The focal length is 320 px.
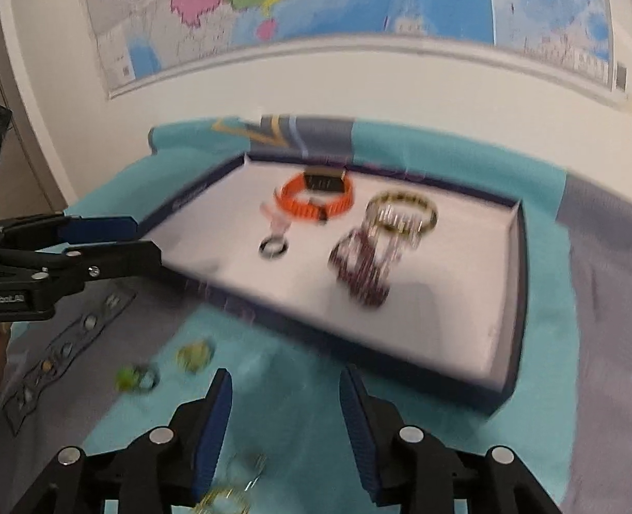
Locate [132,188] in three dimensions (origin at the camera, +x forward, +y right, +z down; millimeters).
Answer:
(409, -267, -110)

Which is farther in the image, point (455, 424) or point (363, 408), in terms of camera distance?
point (455, 424)

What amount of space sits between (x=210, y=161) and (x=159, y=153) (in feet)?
0.57

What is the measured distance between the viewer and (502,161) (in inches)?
11.25

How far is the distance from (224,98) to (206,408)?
0.49m

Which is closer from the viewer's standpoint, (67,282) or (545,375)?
(67,282)

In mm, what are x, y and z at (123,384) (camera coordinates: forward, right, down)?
(159, -120, 77)

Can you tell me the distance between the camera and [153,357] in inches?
7.00

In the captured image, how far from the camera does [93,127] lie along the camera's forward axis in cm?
70.4

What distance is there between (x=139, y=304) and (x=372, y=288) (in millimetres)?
175

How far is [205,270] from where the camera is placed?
0.24 meters

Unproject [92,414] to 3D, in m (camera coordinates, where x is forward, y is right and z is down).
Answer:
(0.144, -0.140, 0.096)

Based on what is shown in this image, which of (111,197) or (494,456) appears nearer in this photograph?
(494,456)

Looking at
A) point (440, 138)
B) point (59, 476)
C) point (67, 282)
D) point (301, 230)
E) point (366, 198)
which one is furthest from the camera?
point (440, 138)

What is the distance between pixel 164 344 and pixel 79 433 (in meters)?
0.09

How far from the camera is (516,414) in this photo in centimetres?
12.7

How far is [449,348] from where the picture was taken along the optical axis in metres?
0.17

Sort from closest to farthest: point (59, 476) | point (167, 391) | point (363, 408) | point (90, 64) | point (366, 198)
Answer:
point (59, 476) → point (363, 408) → point (167, 391) → point (366, 198) → point (90, 64)

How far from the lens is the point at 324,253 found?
0.24 meters

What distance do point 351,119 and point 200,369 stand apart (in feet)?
1.09

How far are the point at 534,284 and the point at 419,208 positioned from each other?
12.1cm

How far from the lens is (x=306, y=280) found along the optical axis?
21.8cm

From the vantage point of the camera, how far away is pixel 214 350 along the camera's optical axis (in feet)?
0.59
